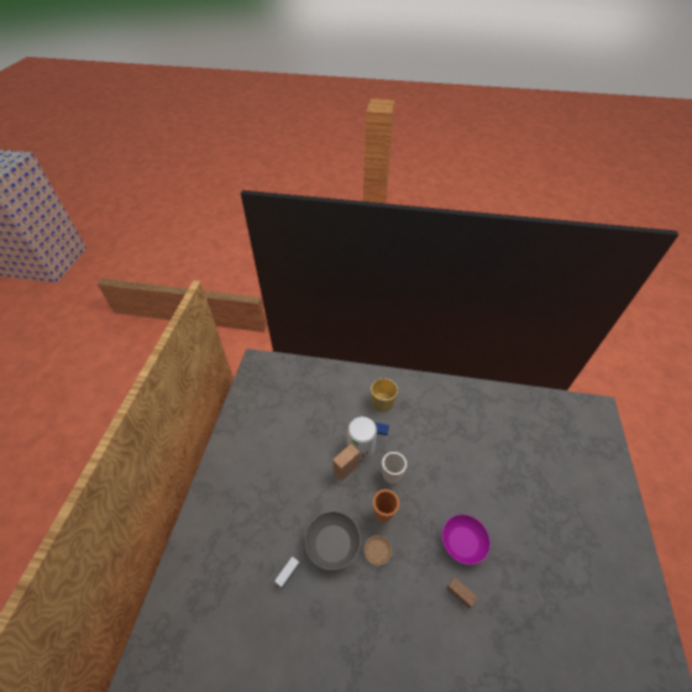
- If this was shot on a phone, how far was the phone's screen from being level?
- about 40°
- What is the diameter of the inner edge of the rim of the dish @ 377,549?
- about 6.3 cm
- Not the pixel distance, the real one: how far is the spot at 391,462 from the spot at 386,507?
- about 11.4 cm
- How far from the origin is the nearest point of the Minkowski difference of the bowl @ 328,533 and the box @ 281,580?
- about 2.6 cm
